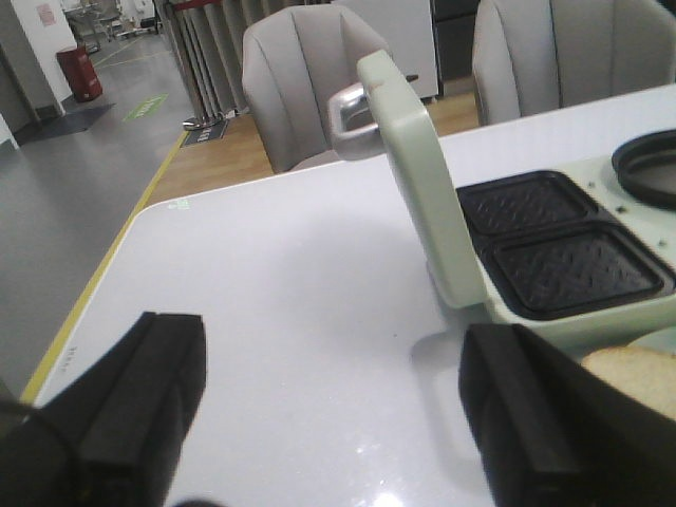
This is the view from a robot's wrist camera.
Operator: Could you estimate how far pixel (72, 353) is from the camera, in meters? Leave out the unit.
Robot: 0.597
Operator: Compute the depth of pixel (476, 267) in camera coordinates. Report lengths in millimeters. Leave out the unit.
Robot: 368
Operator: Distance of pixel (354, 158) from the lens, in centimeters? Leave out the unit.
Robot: 38.5
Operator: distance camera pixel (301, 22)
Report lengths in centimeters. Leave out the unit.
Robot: 165.8
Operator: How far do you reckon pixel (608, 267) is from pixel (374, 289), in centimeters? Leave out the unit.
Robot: 23.4
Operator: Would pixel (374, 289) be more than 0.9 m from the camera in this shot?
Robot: no
